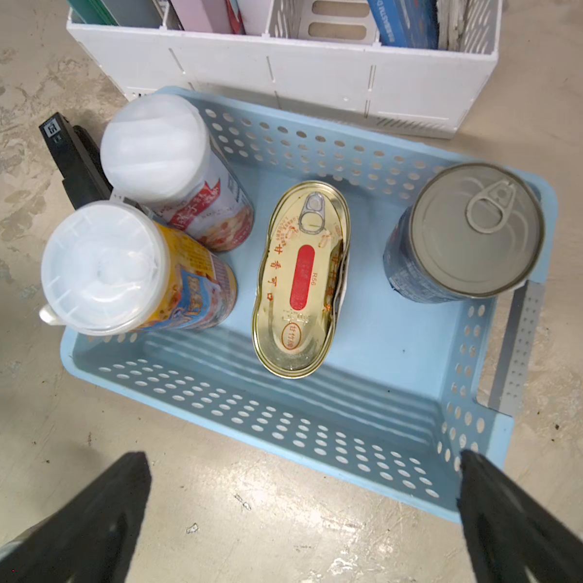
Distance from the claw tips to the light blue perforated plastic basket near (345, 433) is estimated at 19.0 centimeters.
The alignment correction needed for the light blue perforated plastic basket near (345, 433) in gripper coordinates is 3.4 centimeters to the right and 13.4 centimeters down.
